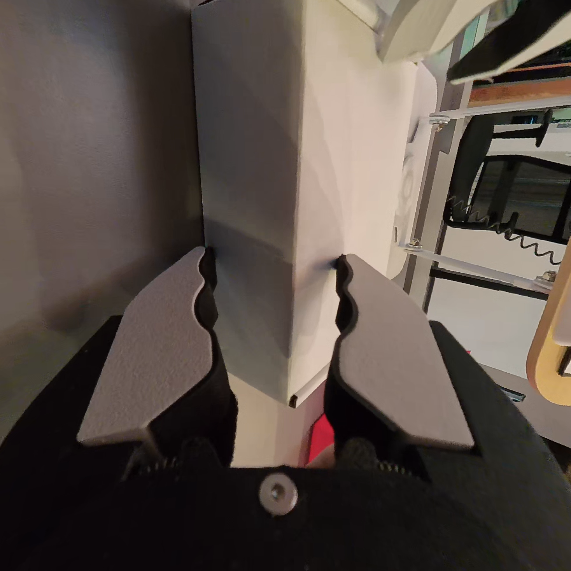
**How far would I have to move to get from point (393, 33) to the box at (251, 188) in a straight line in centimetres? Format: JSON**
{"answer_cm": 7.4}

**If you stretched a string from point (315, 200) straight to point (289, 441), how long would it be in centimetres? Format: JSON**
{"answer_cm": 23.5}

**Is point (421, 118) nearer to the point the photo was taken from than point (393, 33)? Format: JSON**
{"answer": false}

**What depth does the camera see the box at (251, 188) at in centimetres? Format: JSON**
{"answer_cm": 11.5}

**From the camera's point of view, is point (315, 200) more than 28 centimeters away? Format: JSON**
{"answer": false}

